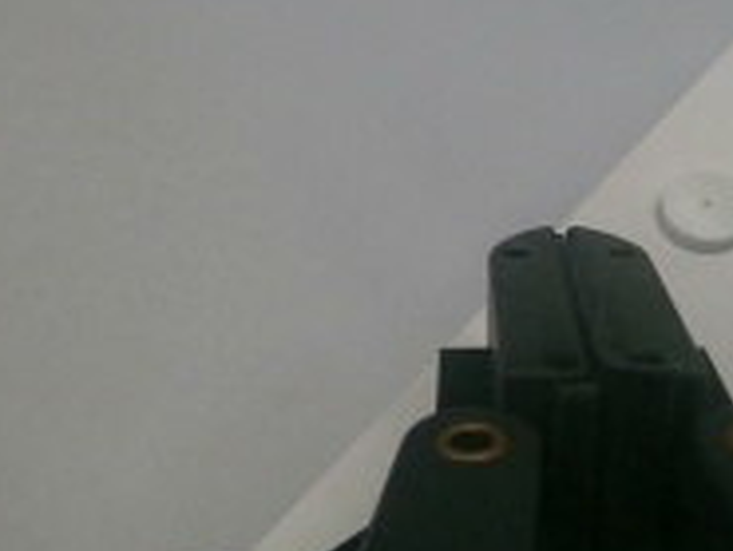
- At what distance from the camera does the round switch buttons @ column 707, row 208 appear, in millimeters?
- I'd say 129 millimeters.
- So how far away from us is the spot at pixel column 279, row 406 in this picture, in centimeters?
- It's about 15.8 centimeters away.
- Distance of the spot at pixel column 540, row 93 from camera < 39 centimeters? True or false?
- true
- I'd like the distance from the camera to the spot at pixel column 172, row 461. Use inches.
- It's about 6.1 inches away.
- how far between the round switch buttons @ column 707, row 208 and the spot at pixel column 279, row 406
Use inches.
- Roughly 3.2 inches.
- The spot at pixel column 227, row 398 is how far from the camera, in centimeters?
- The depth is 16.0 centimeters.
